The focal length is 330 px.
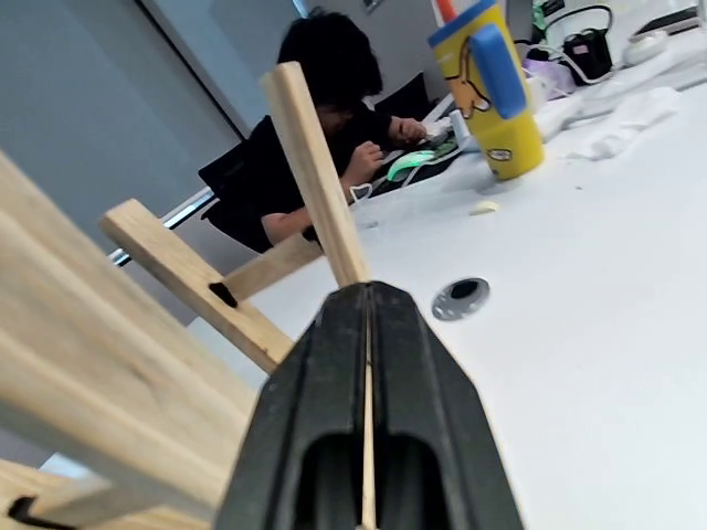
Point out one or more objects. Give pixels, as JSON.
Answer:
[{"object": "legs", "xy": [315, 170]}]

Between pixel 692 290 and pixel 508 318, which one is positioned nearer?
pixel 692 290

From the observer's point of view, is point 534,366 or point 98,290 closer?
point 98,290

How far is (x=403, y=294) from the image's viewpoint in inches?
3.29

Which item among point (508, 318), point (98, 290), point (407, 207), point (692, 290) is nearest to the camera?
point (98, 290)

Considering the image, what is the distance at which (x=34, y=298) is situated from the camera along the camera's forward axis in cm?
8.3

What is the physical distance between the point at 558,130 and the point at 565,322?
0.389 metres

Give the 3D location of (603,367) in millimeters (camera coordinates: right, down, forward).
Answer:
(142, 50, 194)

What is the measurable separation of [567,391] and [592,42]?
0.615 m

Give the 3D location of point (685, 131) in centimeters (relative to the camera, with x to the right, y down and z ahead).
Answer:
(31.8, -14.5, 31.9)

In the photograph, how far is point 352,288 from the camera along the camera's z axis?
3.51 inches

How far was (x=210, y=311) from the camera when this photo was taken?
0.172 metres

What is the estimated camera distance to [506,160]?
0.448 metres

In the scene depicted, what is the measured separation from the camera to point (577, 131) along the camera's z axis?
0.457 m

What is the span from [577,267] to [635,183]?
117 mm

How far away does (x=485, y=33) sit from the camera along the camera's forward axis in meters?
0.350

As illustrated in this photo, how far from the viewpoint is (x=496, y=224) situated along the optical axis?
388 millimetres

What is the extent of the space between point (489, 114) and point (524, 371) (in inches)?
13.15
